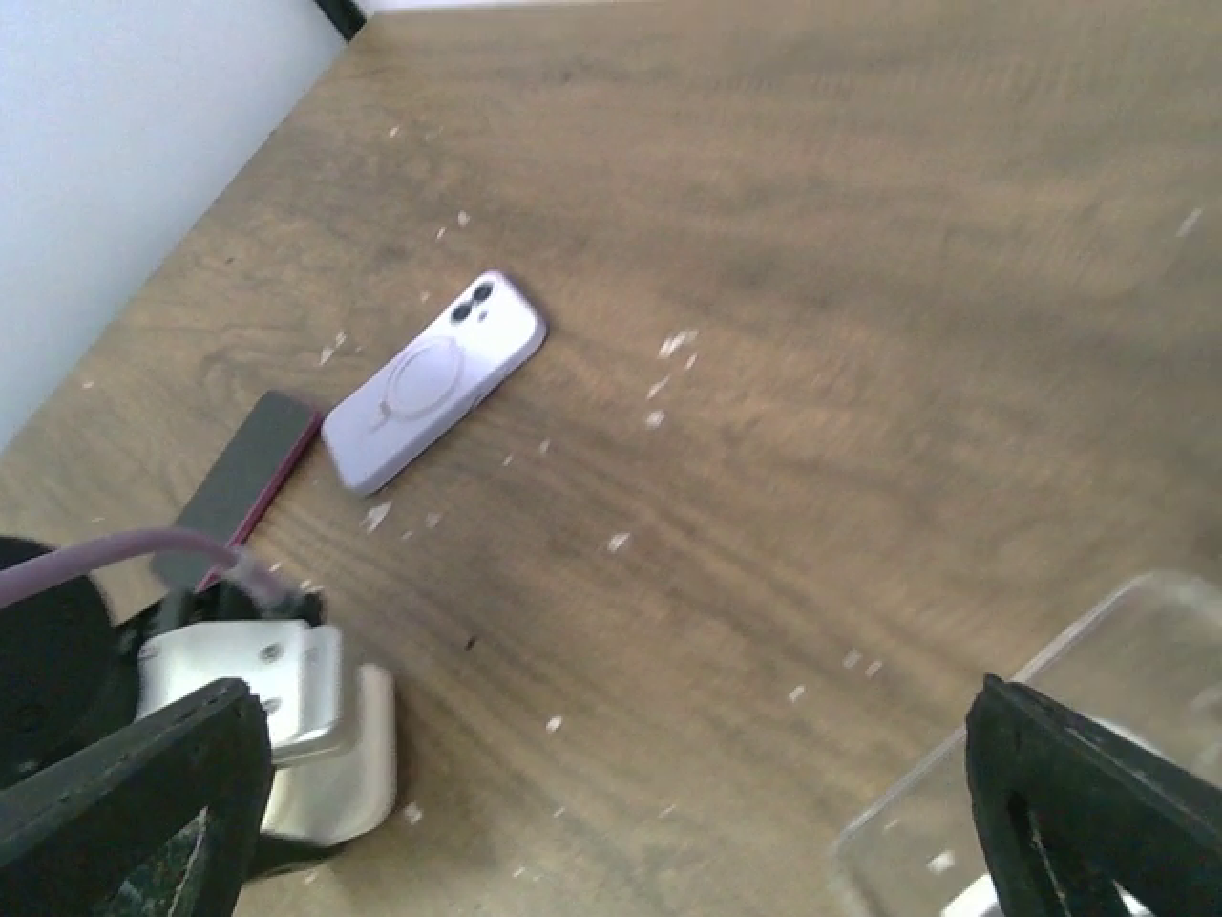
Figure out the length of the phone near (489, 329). 15.3 centimetres.
